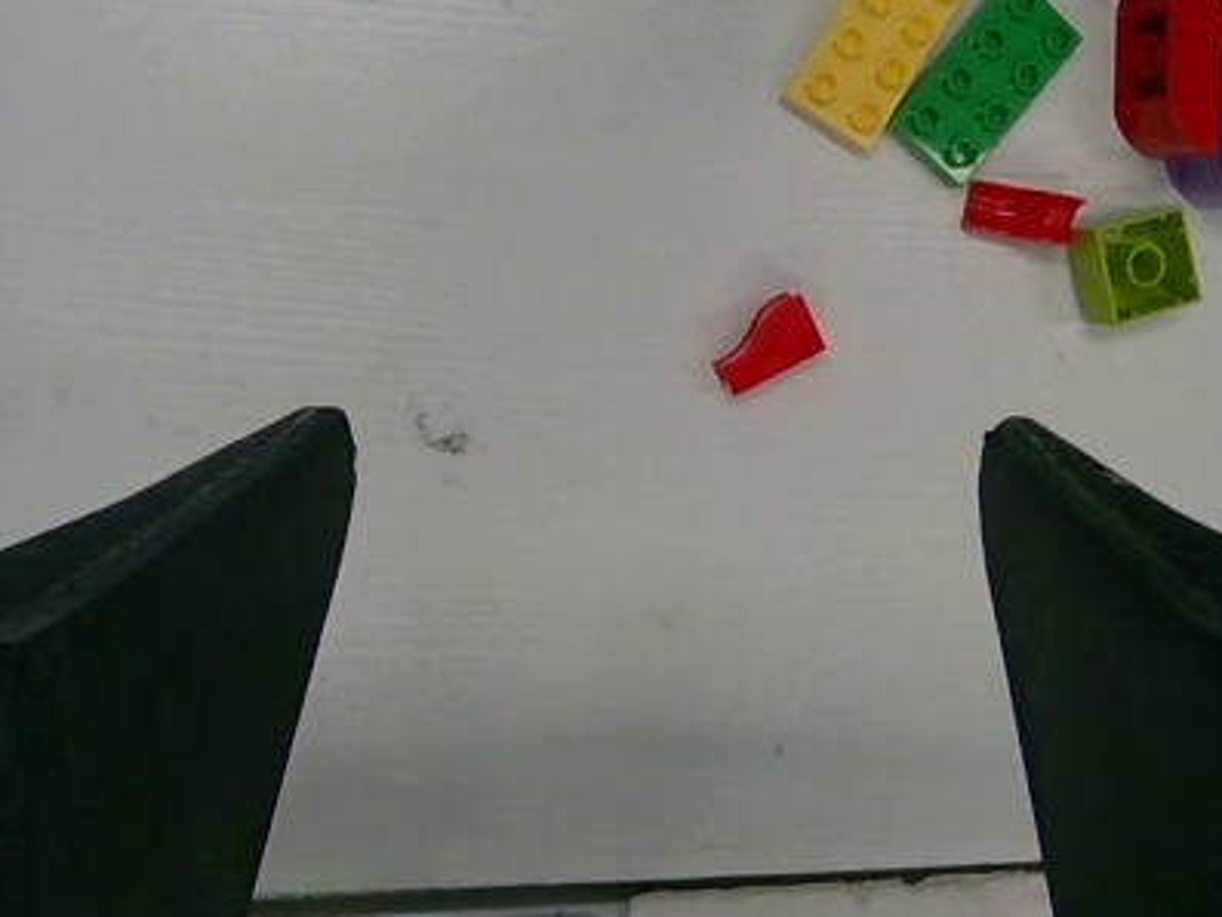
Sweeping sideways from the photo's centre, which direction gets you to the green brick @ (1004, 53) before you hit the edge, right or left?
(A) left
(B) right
(B)

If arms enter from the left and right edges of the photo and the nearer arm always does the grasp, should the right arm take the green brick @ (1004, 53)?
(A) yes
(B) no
(A)

